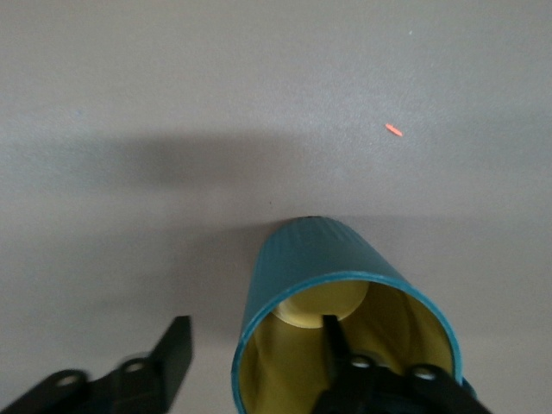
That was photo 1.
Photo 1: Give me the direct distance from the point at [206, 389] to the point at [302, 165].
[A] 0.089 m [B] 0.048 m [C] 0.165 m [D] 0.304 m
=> C
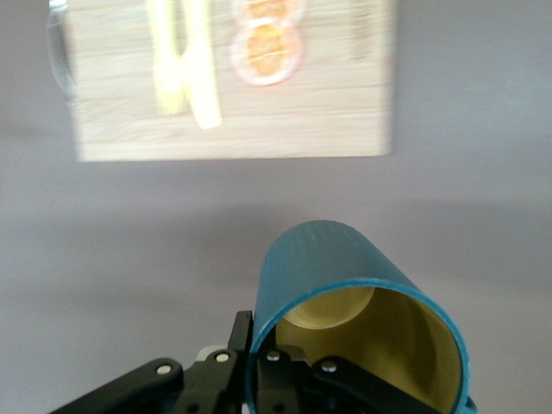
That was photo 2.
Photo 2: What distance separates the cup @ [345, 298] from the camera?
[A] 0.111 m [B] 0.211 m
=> B
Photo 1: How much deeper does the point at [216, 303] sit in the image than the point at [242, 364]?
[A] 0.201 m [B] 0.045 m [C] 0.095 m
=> C
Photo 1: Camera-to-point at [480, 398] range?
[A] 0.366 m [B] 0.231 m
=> B
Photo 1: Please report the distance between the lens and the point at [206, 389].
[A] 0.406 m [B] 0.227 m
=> B
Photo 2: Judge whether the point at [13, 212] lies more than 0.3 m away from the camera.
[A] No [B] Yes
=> B
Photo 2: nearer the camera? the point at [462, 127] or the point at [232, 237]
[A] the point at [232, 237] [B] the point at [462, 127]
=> B
